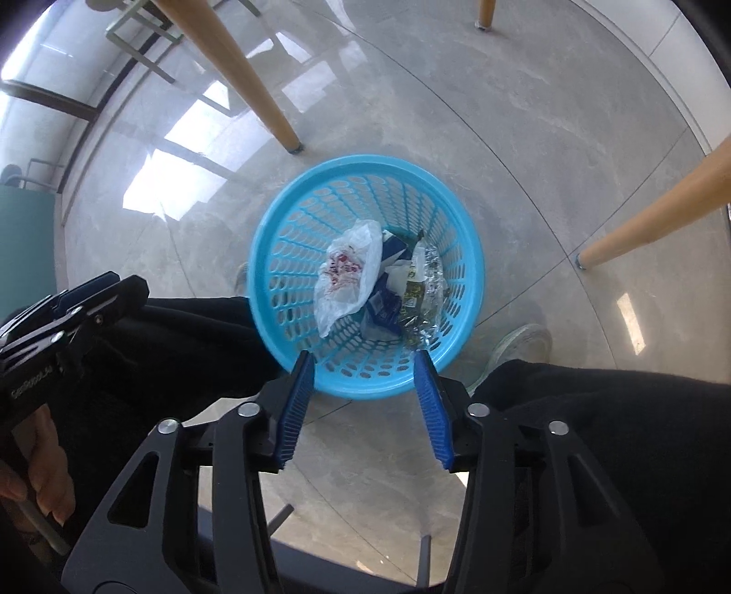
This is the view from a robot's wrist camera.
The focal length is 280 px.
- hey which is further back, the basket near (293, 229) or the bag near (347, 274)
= bag
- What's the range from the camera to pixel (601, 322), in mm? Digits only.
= 482
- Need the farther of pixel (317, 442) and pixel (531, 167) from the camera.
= pixel (317, 442)
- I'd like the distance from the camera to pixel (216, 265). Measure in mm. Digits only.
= 683
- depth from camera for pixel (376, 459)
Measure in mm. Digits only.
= 593
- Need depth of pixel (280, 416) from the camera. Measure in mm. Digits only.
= 78
